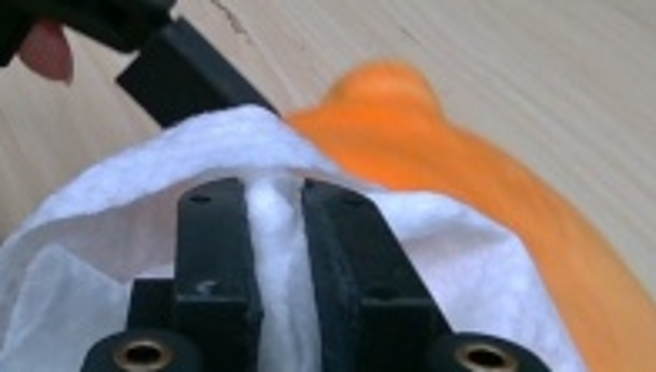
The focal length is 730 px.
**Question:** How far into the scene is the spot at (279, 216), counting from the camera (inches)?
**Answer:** 3.9 inches.

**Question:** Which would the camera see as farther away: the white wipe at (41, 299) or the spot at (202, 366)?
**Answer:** The white wipe at (41, 299).

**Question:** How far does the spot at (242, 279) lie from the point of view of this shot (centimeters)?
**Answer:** 7.6 centimeters.

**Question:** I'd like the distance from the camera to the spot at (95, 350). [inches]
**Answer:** 2.6 inches.

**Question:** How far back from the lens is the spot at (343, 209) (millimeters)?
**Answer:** 95 millimeters.

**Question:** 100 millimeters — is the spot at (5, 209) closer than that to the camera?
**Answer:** No.

